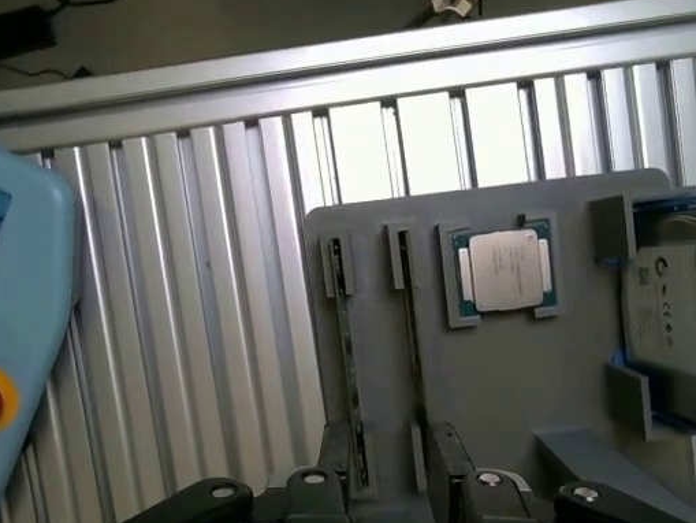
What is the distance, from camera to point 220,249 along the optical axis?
31.6 cm

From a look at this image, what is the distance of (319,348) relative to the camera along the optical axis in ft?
1.029

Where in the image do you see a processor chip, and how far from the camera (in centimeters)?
(506, 271), 29.2 centimeters

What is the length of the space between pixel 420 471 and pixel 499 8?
110.1 cm

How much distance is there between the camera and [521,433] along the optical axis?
1.004 ft

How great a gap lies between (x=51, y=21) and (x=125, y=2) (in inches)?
6.64

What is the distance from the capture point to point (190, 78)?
314 mm

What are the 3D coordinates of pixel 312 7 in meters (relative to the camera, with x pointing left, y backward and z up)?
(0.076, -1.165, 0.540)

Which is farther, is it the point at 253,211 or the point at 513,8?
the point at 513,8

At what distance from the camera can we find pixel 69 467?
0.315 m

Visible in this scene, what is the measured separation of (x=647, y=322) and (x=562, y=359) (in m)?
0.050

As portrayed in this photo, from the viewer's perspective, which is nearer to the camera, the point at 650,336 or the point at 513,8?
the point at 650,336

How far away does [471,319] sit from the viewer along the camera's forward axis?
0.968 feet

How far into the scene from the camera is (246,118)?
317mm

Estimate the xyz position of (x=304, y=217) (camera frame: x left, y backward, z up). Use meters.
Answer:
(0.026, -0.316, 0.026)

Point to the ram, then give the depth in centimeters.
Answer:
(348, 360), 29.6 centimeters

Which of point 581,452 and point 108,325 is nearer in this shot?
point 581,452

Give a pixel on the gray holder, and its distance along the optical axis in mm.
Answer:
(498, 386), 306 mm

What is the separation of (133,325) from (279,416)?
102 millimetres

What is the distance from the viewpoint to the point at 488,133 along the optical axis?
1.032 ft
